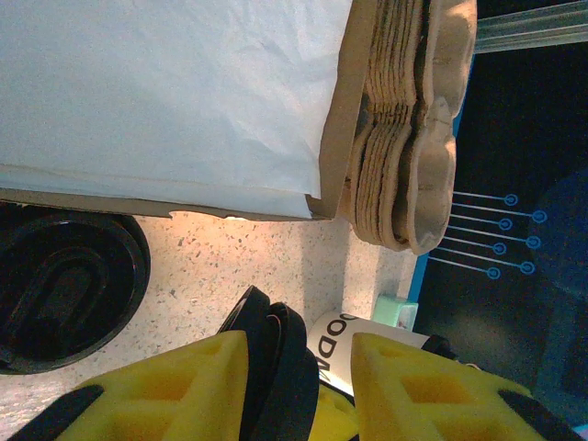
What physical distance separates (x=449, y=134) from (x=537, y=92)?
0.330 metres

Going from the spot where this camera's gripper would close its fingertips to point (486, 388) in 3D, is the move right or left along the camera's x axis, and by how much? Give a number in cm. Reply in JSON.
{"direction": "right", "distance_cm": 3.3}

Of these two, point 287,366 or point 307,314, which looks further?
point 307,314

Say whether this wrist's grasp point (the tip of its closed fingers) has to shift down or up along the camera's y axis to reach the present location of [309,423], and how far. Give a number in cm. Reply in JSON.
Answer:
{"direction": "down", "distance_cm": 2.7}

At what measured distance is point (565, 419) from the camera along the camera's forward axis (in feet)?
1.449

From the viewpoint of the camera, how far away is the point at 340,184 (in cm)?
24.2

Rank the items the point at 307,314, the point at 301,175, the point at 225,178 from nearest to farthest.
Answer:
the point at 225,178 → the point at 301,175 → the point at 307,314

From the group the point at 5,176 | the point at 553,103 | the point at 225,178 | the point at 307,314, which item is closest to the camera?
the point at 5,176

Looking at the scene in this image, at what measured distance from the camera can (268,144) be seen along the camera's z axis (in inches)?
8.61

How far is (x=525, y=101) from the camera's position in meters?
0.527

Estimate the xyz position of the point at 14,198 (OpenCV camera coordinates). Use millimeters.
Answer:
(-87, -7, 110)

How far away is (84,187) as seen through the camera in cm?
14.5

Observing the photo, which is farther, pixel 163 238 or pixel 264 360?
pixel 163 238

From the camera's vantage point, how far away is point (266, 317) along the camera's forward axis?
0.412 ft

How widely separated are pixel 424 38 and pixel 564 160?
0.372m

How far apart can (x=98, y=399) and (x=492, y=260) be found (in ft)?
1.853

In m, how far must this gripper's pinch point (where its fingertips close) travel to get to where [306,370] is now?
0.029

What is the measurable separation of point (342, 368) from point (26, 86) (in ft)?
0.962

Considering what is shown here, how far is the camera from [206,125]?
0.187m

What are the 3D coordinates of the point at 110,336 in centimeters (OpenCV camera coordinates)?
(-8.9, 5.7, 17.2)

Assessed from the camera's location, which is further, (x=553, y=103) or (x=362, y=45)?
(x=553, y=103)

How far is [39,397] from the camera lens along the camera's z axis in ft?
0.578

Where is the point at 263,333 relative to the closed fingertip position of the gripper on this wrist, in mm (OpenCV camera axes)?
(-11, 3, 23)

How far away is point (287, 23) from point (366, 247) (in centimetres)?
25.4

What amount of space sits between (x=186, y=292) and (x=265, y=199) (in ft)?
0.270

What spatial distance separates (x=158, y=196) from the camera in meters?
0.169

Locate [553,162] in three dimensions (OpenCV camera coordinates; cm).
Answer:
(36.2, -8.1, 49.4)
